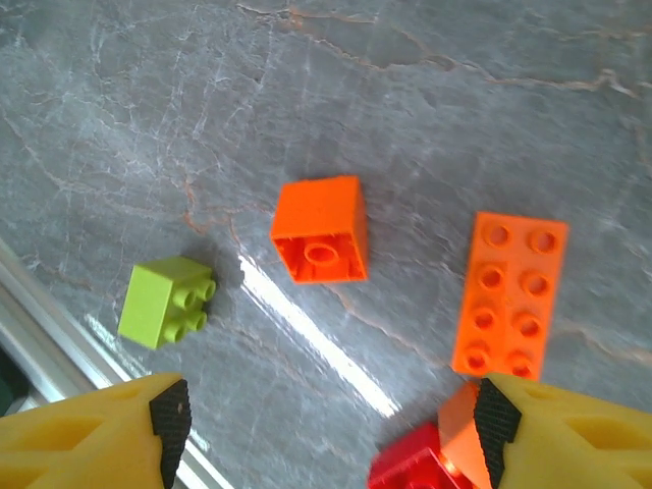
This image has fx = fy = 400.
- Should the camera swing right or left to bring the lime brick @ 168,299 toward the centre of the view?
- Left
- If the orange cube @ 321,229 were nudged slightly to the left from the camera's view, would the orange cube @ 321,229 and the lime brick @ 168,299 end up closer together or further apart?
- Closer together
